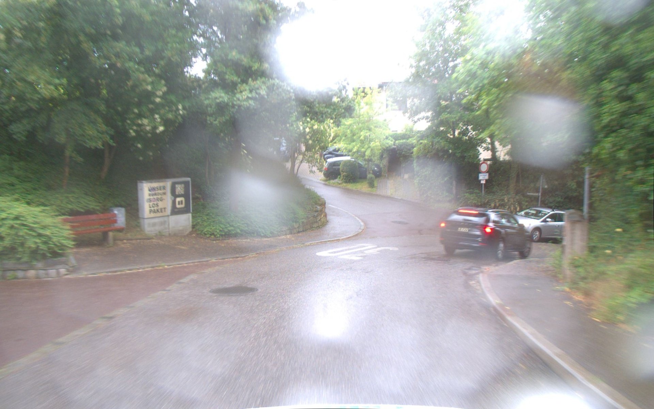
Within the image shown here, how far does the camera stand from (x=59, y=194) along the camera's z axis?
1430 cm

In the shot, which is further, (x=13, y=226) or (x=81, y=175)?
(x=81, y=175)

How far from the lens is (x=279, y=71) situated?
1544cm

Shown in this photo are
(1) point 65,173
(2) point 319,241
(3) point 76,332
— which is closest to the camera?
(3) point 76,332

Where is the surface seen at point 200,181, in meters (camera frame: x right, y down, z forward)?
(-4.73, -0.68, 19.76)

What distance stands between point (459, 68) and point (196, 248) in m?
8.09

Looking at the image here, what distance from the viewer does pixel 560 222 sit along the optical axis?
83.8 feet

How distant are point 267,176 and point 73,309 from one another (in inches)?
608

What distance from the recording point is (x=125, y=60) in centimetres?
1309

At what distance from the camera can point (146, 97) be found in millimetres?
14468

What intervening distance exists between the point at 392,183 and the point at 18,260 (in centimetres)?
2932

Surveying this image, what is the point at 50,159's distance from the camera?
52.3ft

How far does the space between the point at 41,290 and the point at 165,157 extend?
10.8 meters

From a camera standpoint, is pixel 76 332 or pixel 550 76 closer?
pixel 76 332

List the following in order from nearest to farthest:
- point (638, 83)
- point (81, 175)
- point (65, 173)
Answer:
point (638, 83) → point (65, 173) → point (81, 175)

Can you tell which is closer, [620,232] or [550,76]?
[620,232]

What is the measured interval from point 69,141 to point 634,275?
498 inches

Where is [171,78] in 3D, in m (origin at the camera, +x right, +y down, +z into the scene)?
(-4.33, -3.13, 14.77)

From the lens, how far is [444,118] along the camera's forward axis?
92.7 feet

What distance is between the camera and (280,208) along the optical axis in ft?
64.4

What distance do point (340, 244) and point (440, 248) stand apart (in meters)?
3.20

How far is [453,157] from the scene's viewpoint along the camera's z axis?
103 ft

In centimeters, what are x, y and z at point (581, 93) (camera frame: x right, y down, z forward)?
(353, -145, 779)
